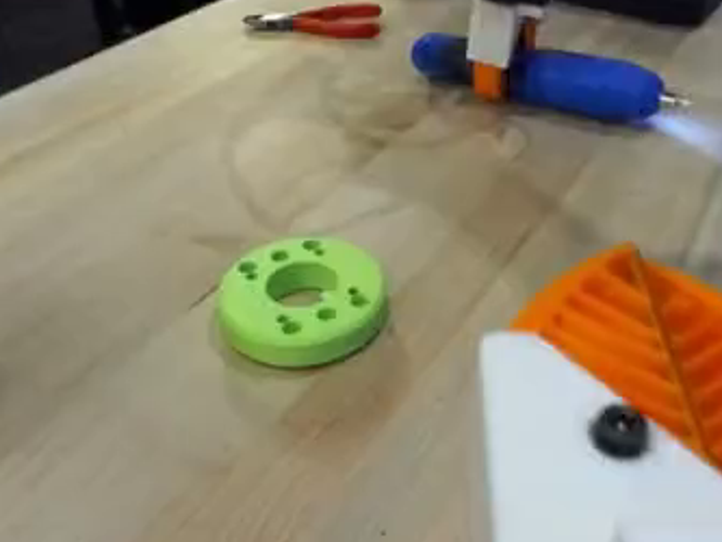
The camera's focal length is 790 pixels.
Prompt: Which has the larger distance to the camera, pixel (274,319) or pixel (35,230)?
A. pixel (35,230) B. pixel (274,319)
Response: A

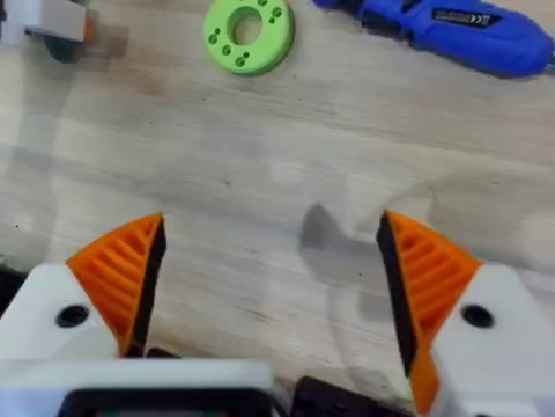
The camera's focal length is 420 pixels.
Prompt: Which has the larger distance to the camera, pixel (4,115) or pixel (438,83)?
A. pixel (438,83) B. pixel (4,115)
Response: B

